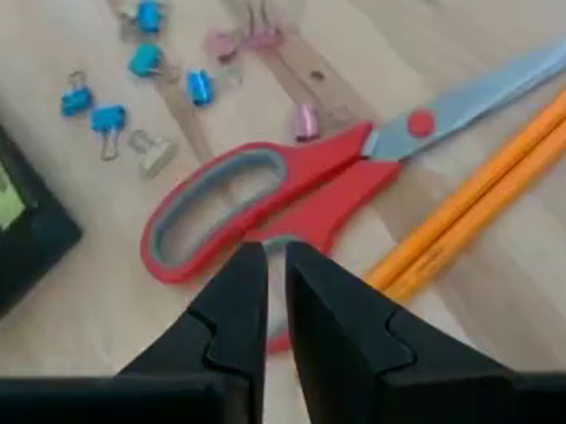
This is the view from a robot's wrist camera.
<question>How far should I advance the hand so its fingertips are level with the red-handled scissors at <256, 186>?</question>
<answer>10.3cm</answer>
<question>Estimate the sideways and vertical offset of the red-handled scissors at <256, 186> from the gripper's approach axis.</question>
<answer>0.4cm to the right and 2.6cm down</answer>
